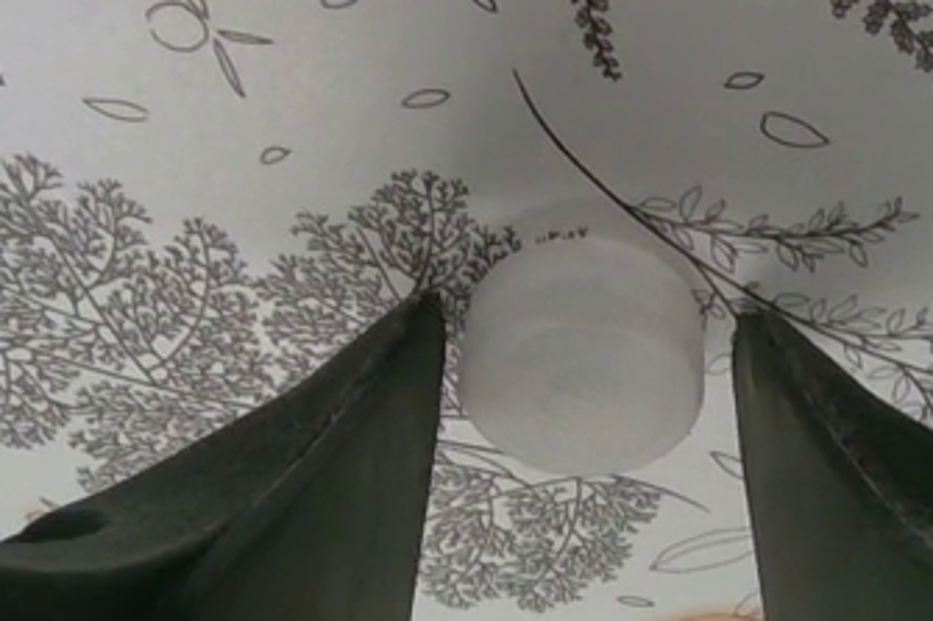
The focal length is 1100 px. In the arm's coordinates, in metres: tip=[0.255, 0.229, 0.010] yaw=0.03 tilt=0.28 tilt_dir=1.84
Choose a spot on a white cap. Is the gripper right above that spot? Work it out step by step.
White cap: at (583, 366)
Going straight down, the gripper lands at: (583, 325)
Error right in the image: about 0.001 m
Error up in the image: about 0.004 m
Image right, in the arm's axes = (cos(yaw), sin(yaw)) = (cos(0.03), sin(0.03)) = (1.000, 0.030)
Image up, in the arm's axes = (-sin(yaw), cos(yaw)) = (-0.030, 1.000)
Move = error right * image right + error up * image up = 0.001 * (1.000, 0.030) + 0.004 * (-0.030, 1.000) = (0.001, 0.004) m
Goal = tip + move = (0.255, 0.229) + (0.001, 0.004) = (0.256, 0.233) m
Length of the move = sqrt(0.001^2 + 0.004^2) = 0.004 m
Lined up (within 0.02 m)? 0.004 < 0.02, so yes
